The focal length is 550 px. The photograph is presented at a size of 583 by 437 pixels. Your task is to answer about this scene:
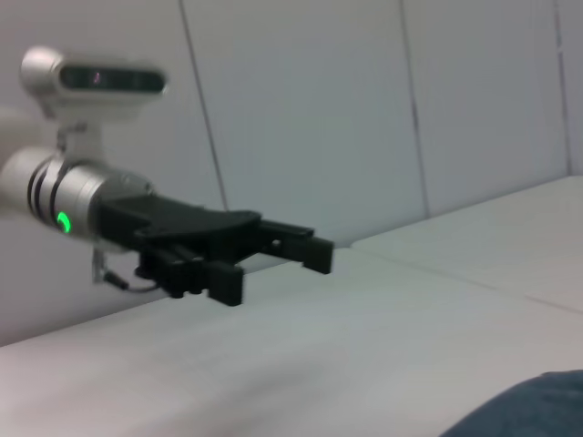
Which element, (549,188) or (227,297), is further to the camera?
(549,188)

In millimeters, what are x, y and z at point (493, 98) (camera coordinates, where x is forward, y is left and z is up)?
(1071, -377, 233)

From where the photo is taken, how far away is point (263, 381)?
20.75 inches

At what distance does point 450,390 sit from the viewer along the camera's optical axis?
1.503 feet

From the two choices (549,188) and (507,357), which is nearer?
(507,357)

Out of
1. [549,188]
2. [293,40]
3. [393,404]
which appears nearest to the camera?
[393,404]

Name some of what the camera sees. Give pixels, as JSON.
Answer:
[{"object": "shorts", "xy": [537, 410]}]

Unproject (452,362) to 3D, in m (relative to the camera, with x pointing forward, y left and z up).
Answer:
(0.502, -0.140, -0.130)

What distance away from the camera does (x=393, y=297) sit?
2.257ft

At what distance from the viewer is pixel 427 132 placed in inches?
39.92

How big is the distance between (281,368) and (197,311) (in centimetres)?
24.4

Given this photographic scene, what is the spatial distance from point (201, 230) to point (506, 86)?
0.904m

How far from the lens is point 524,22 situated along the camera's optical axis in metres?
1.073

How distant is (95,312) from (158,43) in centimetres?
39.6

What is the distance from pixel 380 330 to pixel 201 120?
0.420m

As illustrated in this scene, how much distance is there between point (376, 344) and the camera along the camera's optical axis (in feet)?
1.853

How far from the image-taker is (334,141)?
3.044 ft

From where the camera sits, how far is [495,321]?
57.2cm
